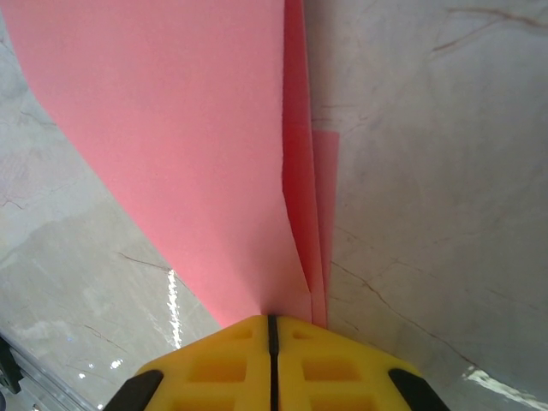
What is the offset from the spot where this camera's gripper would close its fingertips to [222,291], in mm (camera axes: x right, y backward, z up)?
(-16, -6, 10)

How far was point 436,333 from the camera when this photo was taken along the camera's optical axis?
0.223 feet

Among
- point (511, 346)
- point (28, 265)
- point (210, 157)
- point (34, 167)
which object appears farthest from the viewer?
point (28, 265)

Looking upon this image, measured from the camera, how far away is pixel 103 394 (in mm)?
207

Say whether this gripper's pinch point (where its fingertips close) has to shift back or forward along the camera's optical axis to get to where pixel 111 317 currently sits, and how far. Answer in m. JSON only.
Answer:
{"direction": "forward", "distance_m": 0.057}

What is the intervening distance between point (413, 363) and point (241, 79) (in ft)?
0.235

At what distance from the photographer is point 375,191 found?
6.2cm

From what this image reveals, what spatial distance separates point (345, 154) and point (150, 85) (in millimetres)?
52

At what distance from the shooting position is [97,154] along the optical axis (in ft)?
0.342

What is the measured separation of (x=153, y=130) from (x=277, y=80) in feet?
0.131

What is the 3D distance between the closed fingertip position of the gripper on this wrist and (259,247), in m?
0.027

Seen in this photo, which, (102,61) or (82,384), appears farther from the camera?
(82,384)

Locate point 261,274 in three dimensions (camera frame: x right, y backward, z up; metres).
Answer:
(-0.002, -0.088, -0.018)

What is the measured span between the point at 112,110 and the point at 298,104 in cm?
5.8

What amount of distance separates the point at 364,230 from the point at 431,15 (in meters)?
0.038

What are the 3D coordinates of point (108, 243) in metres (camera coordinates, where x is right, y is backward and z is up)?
(-0.060, -0.123, -0.014)

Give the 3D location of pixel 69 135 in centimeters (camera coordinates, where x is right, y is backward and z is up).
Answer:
(-6.5, -10.8, 2.3)

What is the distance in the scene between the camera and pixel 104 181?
108mm

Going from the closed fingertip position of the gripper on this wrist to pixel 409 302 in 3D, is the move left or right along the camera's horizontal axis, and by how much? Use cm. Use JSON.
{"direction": "right", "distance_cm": 2.7}

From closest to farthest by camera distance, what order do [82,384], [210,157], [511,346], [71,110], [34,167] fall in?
[511,346]
[210,157]
[71,110]
[34,167]
[82,384]

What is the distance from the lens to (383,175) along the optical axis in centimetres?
6.0

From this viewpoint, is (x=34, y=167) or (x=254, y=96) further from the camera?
(x=34, y=167)

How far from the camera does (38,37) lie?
0.316 feet

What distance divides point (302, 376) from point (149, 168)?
0.219ft

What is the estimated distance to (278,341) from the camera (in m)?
0.074

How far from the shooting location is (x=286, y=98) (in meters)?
0.065
